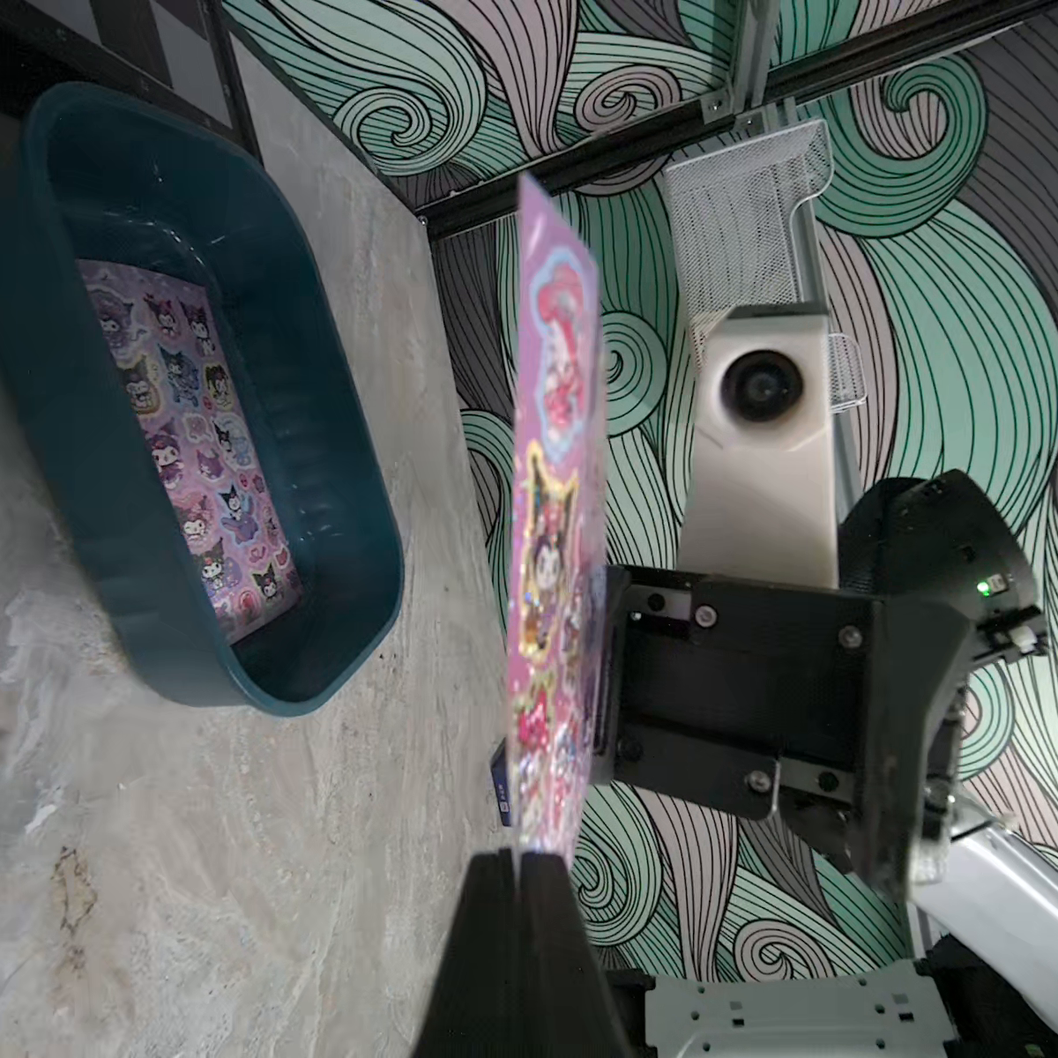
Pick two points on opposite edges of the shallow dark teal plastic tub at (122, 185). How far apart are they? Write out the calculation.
True size ~ 16.6 cm
Edges: (37, 458), (337, 335)
Size in pixels = sqrt((337 - 37)**2 + (458 - 335)**2) = 324 px
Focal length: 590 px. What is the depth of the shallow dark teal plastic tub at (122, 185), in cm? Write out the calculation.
Distance from the camera = focal length * true size / size in pixels = 590 * 16.6 / 324 = 30.2 cm
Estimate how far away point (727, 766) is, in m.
0.189
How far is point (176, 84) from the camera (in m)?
0.295
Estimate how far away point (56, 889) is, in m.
0.219
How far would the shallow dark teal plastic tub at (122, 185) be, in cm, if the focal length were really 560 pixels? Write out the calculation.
Distance from the camera = focal length * true size / size in pixels = 560 * 16.6 / 324 = 28.7 cm
